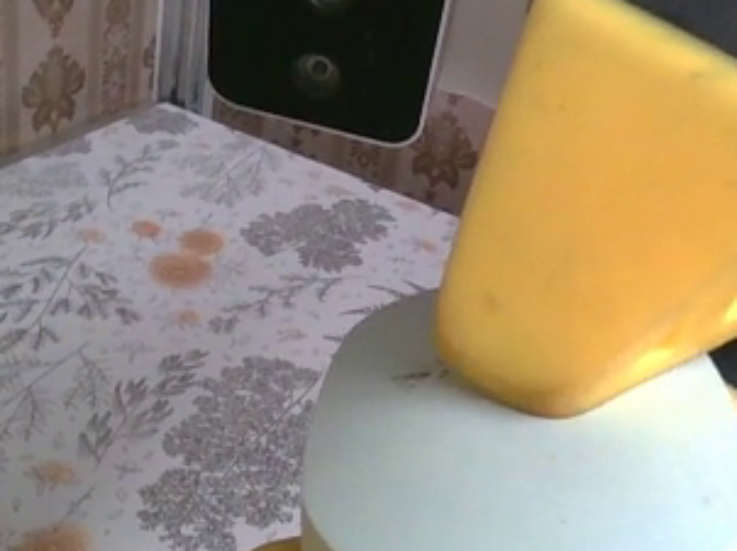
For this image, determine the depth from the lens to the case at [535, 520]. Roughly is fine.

7 centimeters.

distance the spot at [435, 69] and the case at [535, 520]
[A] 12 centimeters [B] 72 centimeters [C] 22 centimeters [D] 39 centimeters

[A] 12 centimeters

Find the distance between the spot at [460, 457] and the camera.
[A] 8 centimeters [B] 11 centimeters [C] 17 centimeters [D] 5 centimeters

[A] 8 centimeters

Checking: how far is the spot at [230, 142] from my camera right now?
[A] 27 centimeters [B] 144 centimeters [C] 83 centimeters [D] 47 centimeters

[C] 83 centimeters

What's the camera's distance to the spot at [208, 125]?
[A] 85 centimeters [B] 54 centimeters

[A] 85 centimeters

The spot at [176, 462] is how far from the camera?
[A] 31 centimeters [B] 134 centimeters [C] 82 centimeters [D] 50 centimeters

[D] 50 centimeters

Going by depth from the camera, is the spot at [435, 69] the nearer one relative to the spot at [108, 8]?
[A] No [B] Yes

[B] Yes

